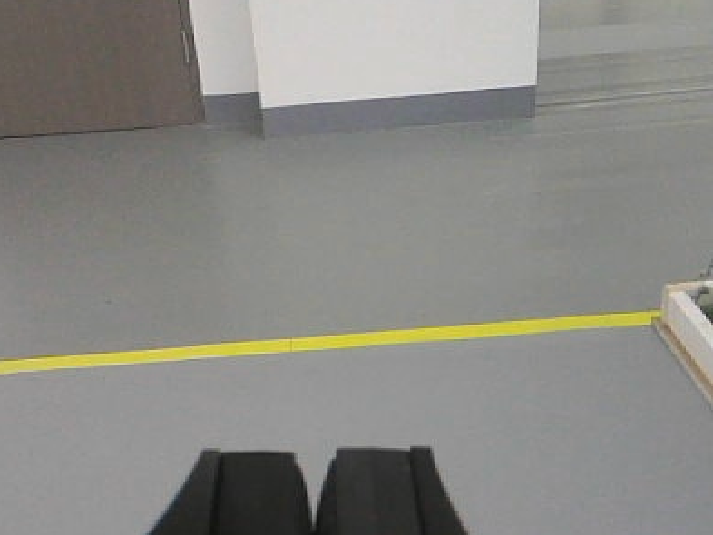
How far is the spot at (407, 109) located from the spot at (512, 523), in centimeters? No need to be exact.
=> 195 centimeters
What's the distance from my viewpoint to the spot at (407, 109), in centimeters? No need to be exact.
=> 306 centimeters
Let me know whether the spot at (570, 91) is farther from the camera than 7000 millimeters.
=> no
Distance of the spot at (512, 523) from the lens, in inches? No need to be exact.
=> 53 inches
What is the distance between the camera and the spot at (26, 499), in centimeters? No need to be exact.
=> 146 centimeters
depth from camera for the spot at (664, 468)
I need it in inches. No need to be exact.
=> 56 inches
